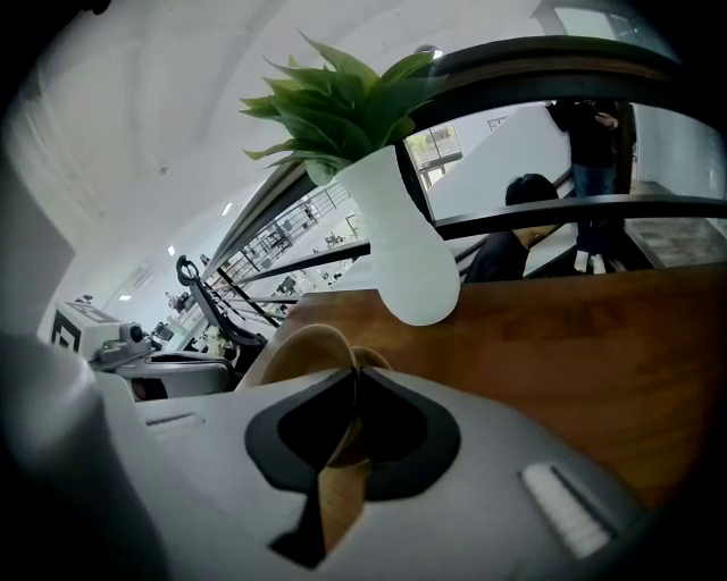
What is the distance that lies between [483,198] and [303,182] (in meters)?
1.80

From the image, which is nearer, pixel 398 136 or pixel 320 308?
pixel 398 136

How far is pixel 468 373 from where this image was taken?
0.16m

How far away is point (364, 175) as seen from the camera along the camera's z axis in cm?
12.5

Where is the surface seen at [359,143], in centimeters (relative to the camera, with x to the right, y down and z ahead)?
(0.1, -10.4, 10.8)

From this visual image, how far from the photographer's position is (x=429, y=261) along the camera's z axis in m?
0.16

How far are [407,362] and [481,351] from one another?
0.292 feet

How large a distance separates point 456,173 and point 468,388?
185.3 centimetres

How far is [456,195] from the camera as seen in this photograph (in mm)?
1493

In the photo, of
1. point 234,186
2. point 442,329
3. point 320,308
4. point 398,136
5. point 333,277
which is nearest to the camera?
point 398,136

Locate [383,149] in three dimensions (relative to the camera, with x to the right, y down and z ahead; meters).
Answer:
(0.019, -0.105, 0.115)

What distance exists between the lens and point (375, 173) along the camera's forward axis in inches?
4.87

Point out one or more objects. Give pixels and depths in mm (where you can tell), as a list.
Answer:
- brown wooden bench [591,342]
- white vase [411,255]: 160 mm
- tan bowl [298,346]

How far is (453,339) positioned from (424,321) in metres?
0.04

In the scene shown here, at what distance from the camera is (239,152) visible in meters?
3.28

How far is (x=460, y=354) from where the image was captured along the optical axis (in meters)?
0.17

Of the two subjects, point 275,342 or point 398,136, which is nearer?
point 398,136

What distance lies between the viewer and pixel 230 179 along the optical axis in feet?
11.26
